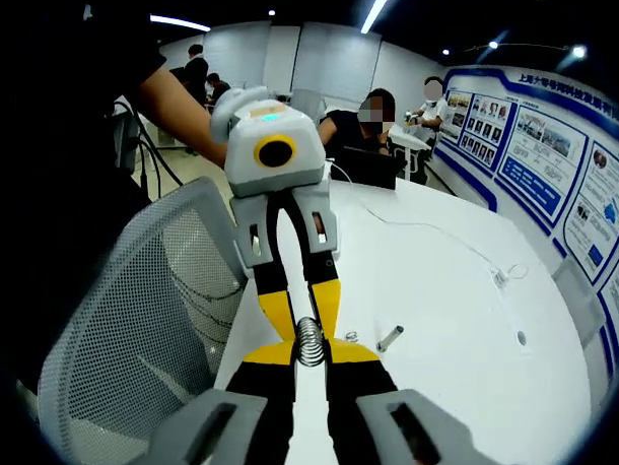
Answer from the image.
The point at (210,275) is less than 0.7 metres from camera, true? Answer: Yes
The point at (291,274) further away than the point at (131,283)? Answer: Yes
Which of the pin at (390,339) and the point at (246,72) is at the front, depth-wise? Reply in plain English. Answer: That would be the pin at (390,339).
